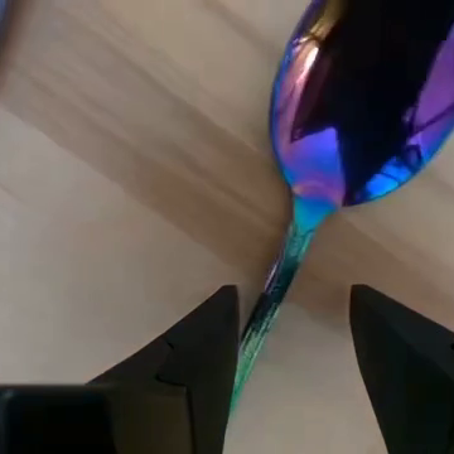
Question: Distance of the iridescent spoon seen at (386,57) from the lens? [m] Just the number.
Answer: 0.086

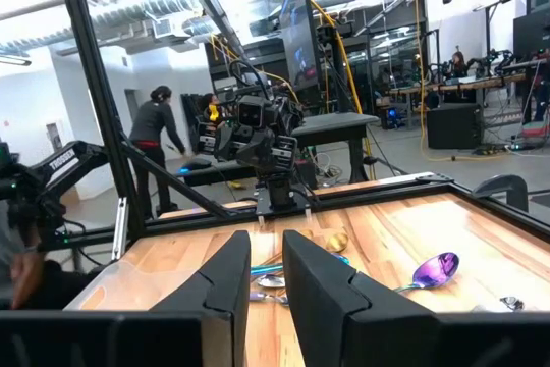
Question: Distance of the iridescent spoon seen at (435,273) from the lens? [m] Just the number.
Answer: 0.411

